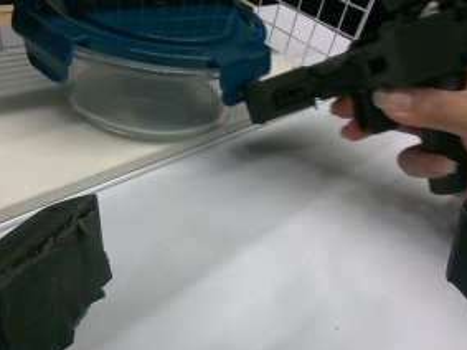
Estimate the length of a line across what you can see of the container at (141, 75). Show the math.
Actual size ~ 14.2 cm
Opposite edges: (38, 70), (266, 70)
Apparent size = 266 - 38 = 228 px
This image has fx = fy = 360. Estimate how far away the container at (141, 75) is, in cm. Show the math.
Depth = focal length * actual size / apparent size = 360 * 14.2 / 228 = 22.4 cm
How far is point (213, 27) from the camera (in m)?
0.226
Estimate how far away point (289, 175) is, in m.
0.274
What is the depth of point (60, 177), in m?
0.201
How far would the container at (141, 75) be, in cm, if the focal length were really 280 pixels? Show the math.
Depth = focal length * actual size / apparent size = 280 * 14.2 / 228 = 17.4 cm
